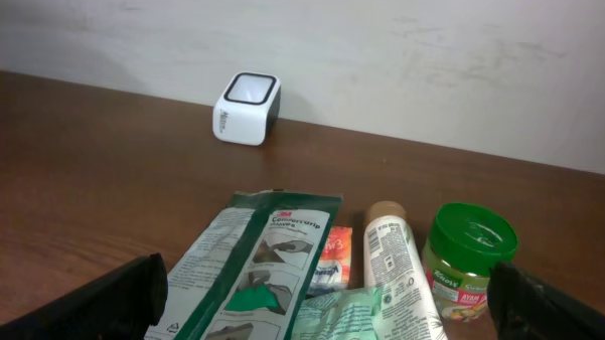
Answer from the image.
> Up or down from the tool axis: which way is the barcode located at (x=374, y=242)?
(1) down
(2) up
(1)
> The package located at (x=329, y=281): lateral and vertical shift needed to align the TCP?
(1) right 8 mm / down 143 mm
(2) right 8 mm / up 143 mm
(1)
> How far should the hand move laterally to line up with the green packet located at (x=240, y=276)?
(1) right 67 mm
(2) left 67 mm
(2)
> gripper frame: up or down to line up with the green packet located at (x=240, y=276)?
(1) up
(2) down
(2)
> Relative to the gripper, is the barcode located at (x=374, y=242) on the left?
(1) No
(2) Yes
(1)
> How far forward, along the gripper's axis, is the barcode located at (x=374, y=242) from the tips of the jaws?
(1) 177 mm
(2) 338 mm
(1)
